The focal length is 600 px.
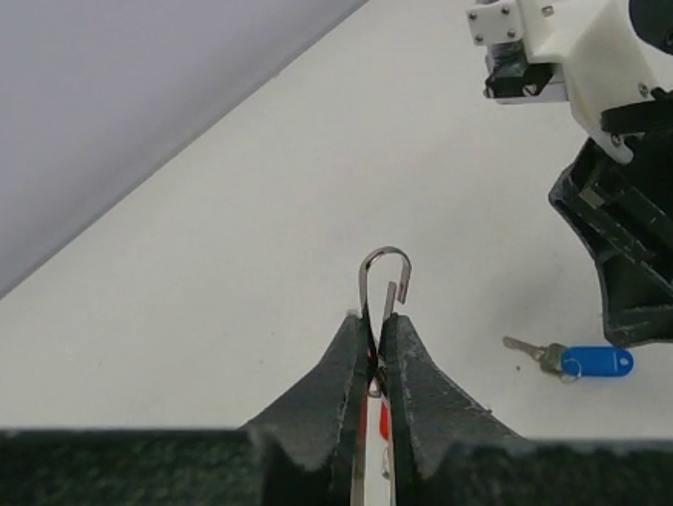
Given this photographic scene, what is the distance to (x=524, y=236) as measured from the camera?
49.0cm

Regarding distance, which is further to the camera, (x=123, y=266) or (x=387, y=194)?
(x=123, y=266)

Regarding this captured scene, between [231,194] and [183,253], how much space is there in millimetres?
79

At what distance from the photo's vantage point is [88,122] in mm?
670

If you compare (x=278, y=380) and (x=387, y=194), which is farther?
(x=387, y=194)

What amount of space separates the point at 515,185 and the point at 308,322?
21.7cm

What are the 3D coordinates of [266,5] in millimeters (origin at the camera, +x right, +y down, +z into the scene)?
(-82, -293, 720)

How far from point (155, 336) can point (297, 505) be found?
0.561 meters

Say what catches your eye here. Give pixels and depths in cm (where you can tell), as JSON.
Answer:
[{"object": "thin silver keyring", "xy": [383, 282]}, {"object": "blue key", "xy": [596, 363], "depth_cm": 40.5}]

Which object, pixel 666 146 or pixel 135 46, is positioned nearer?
pixel 666 146

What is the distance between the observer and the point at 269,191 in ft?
2.066

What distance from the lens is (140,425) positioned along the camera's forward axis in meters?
0.524

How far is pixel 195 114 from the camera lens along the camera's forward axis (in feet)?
2.423

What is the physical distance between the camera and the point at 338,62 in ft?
2.337

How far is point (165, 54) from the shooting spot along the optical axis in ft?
2.233

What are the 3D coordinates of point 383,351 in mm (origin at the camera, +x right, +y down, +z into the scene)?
(9, 19, 116)

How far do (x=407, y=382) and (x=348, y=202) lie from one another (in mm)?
489

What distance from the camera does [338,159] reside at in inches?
24.41
